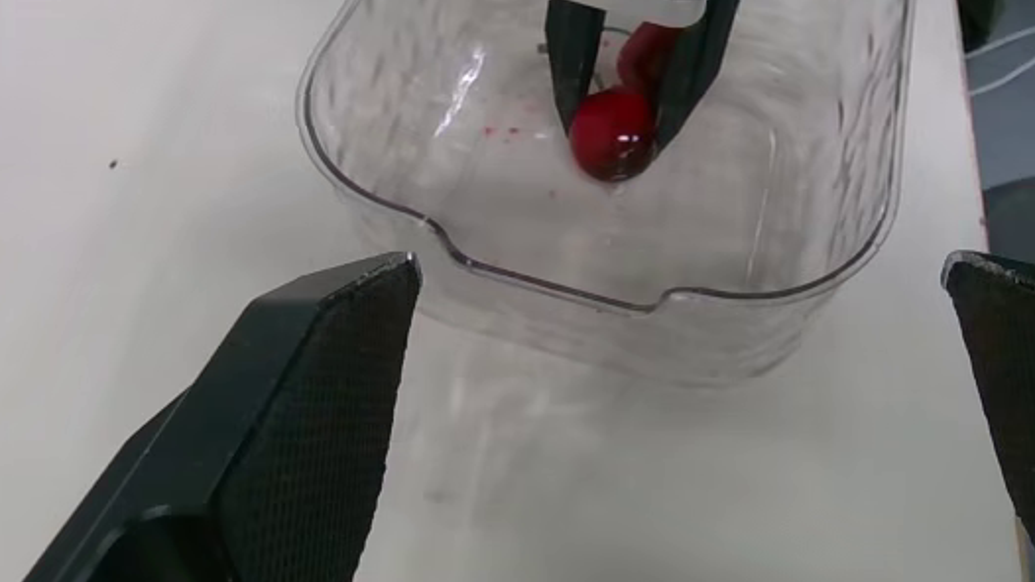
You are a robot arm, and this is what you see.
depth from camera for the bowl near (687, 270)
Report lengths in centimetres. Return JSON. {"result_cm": 25.3}
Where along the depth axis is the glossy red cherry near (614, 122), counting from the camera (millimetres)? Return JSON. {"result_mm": 247}
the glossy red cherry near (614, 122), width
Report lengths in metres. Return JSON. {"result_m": 0.028}
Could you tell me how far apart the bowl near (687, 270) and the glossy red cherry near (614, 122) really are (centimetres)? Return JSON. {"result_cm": 5.3}
